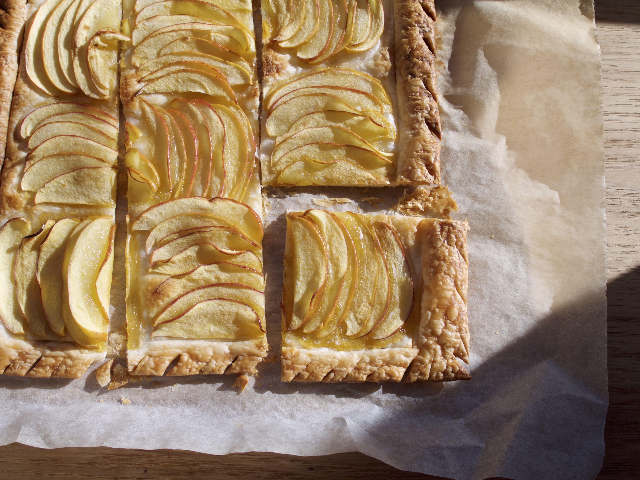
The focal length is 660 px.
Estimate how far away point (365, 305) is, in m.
0.375
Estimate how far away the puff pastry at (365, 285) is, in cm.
38.5
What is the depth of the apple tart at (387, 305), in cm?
38.5
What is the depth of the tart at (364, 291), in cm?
38.5
